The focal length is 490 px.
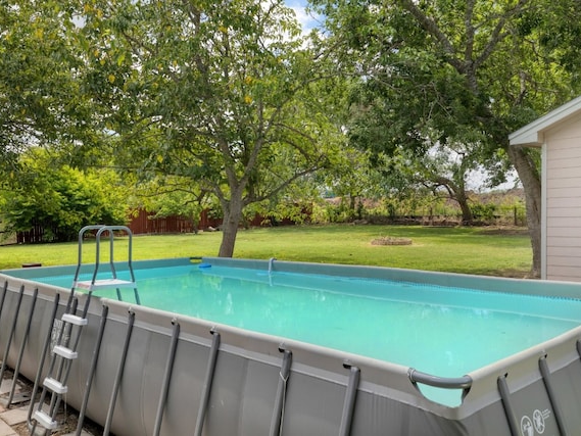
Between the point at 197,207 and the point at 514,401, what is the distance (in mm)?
11949

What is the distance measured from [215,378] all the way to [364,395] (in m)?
0.88

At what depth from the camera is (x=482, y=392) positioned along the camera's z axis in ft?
6.04

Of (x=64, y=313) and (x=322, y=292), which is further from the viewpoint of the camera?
(x=322, y=292)

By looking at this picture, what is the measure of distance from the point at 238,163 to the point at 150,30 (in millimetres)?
3175

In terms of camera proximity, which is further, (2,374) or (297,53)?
(297,53)

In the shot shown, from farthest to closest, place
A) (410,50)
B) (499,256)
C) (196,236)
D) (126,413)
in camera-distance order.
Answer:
(196,236), (499,256), (410,50), (126,413)

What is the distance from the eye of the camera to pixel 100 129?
881cm

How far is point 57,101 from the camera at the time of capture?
8.29 m

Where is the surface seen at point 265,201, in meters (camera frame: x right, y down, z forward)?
(-0.69, -0.46, 13.66)

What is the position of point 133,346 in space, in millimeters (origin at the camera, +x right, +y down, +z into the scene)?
(-988, 808, 3043)

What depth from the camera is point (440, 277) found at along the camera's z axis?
539 cm

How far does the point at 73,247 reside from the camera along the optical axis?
16313 millimetres

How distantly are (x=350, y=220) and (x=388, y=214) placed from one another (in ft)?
6.74

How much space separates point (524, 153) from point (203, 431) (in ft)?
28.4

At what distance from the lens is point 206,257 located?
8.25m

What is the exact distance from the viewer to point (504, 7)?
935cm

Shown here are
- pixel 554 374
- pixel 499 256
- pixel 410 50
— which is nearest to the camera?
pixel 554 374

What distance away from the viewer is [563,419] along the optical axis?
2257mm

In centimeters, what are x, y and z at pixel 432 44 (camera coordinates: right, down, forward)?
(270, -331, 941)

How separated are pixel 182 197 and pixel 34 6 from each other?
40.2 ft

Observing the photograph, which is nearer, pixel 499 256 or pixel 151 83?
pixel 151 83

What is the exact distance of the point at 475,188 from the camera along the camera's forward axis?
2286 centimetres
